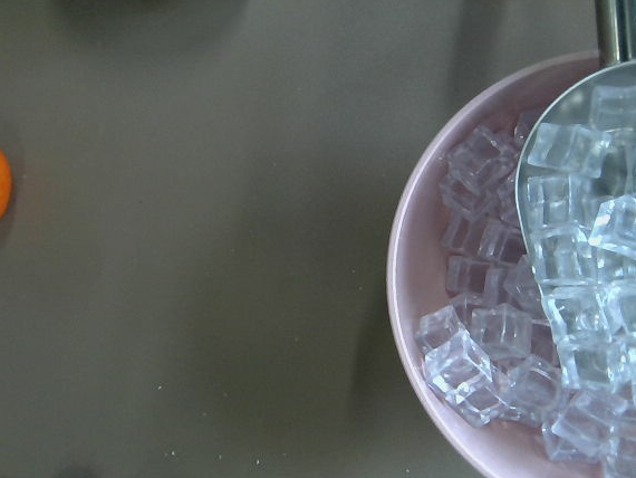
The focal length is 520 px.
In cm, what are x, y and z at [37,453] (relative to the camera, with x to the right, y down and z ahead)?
(-17.2, 13.1, 31.6)

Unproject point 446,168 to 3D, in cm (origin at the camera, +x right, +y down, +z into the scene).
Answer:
(6.6, -3.6, 26.3)

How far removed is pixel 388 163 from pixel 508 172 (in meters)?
0.087

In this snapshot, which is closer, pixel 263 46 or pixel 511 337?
pixel 511 337

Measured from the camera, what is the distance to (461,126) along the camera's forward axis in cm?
23.1

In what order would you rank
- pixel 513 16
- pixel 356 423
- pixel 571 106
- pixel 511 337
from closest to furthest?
pixel 571 106 < pixel 511 337 < pixel 356 423 < pixel 513 16

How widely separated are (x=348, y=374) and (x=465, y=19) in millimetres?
237

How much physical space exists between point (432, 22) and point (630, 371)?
0.769 ft

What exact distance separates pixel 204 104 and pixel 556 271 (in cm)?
23.2

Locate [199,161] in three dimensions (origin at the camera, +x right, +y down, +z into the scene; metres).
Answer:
(-0.076, -0.050, 0.331)

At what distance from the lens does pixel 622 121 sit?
0.228 m

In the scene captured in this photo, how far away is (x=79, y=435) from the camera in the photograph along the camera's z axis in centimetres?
31.6

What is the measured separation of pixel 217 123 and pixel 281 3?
9.0 centimetres

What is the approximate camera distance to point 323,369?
1.024ft

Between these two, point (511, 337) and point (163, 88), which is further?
point (163, 88)

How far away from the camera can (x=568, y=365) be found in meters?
0.226

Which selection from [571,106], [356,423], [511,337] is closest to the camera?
[571,106]

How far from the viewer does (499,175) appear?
256 millimetres

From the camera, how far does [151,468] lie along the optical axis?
0.311 m

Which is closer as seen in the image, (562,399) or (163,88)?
(562,399)

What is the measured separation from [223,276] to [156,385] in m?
0.078

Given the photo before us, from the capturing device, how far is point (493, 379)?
251mm

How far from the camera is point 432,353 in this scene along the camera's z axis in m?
0.249
